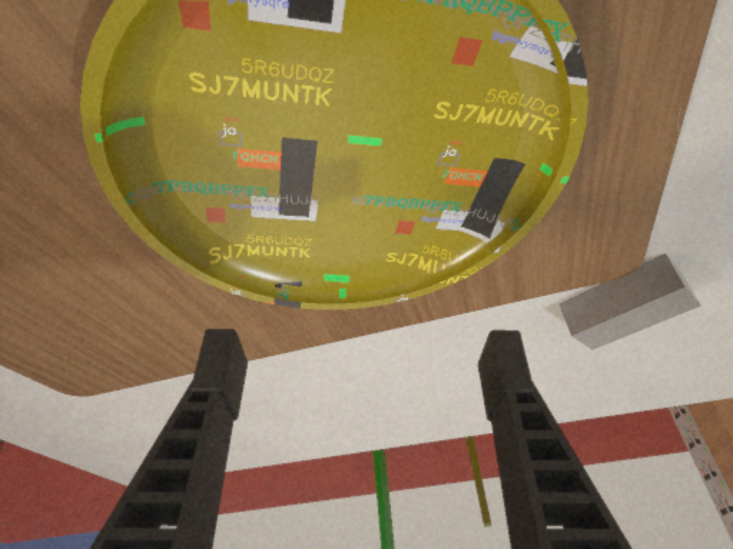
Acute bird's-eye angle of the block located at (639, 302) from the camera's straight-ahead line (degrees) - 48°
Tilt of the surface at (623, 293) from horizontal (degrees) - 90°
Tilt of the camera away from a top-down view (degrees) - 53°
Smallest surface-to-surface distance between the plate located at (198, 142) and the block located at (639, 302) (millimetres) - 86 mm
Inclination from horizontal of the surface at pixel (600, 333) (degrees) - 0°
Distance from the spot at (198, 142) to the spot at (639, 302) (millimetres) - 217 mm
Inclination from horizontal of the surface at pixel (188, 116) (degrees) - 0°
